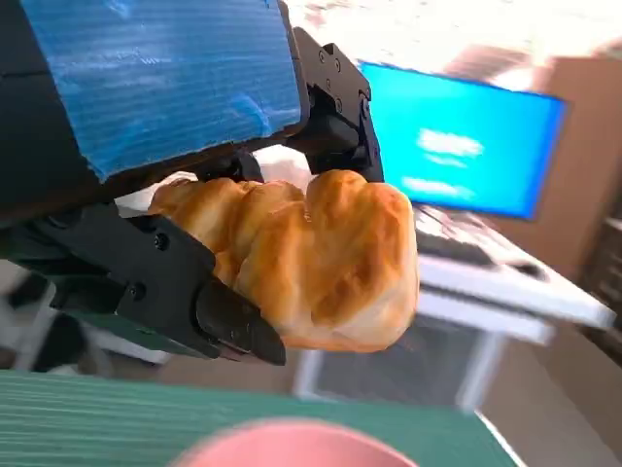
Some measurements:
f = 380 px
In this image, the depth of the spot at pixel x=553, y=367 is roughly 219.7 cm.
In this image, the depth of the spot at pixel x=380, y=73 is roughly 94.4 cm.
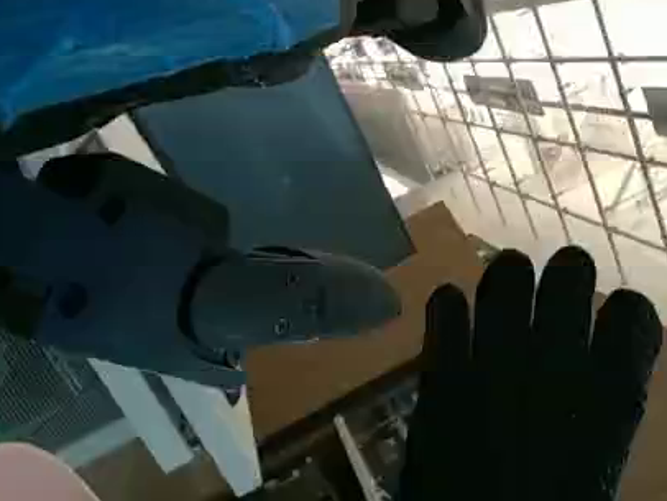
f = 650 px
In this image, the depth of the spot at pixel x=326, y=133 is roughly 121.1 cm.
In this image, the depth of the spot at pixel x=335, y=363 is roughly 357.5 cm.
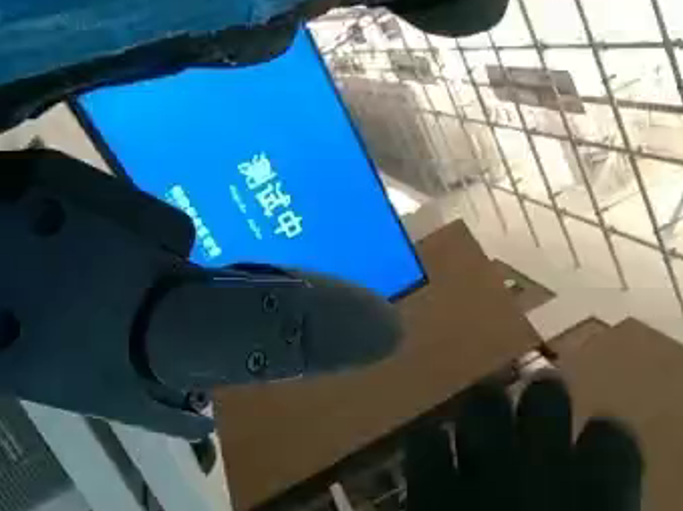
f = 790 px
In this image, the depth of the spot at pixel x=583, y=161 is roughly 470.0 cm.
In this image, the depth of the spot at pixel x=285, y=463 is roughly 345.0 cm.
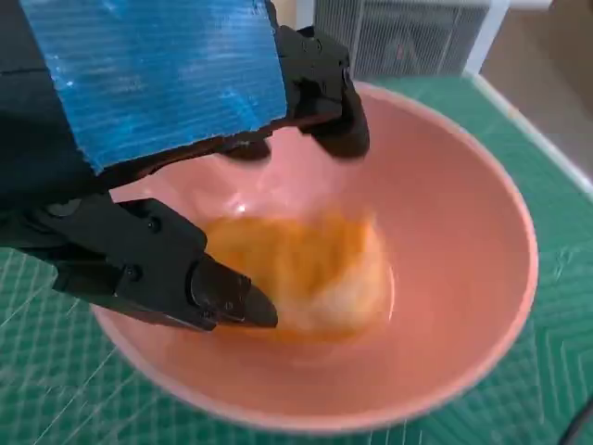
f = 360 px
In this image, the depth of the spot at pixel x=586, y=138 is roughly 153.1 cm.
In this image, the depth of the spot at pixel x=39, y=289 is roughly 23.2 cm.
